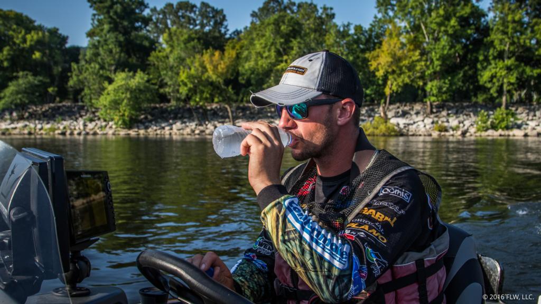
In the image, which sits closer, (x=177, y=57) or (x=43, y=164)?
(x=43, y=164)

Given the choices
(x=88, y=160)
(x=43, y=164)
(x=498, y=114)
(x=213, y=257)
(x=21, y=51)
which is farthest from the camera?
(x=21, y=51)

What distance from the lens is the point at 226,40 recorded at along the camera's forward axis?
64.1 metres

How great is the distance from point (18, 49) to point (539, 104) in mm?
55931

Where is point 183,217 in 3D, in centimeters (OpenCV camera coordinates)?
(-163, 122, 914)

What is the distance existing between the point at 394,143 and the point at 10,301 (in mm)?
27949

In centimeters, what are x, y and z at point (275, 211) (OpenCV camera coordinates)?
(2, 22, 184)

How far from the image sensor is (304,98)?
2268 mm

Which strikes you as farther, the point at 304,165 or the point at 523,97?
the point at 523,97

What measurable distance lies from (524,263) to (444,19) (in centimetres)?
4045

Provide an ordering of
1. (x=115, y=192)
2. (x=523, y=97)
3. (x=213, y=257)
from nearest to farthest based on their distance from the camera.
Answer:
(x=213, y=257)
(x=115, y=192)
(x=523, y=97)

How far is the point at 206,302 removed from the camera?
181 centimetres

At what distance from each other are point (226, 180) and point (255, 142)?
12.3m

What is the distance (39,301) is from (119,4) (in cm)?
6278

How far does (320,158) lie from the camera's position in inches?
97.0

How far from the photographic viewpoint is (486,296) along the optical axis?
3.17 m

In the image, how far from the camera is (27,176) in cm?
155

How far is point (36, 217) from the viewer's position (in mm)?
1521

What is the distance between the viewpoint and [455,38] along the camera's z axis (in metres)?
43.7

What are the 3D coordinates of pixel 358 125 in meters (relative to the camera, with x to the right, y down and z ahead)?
(0.45, -0.14, 2.51)

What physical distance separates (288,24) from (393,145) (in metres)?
25.2

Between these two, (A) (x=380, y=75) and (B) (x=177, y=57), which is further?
(B) (x=177, y=57)

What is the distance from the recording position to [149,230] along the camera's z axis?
8.12 meters
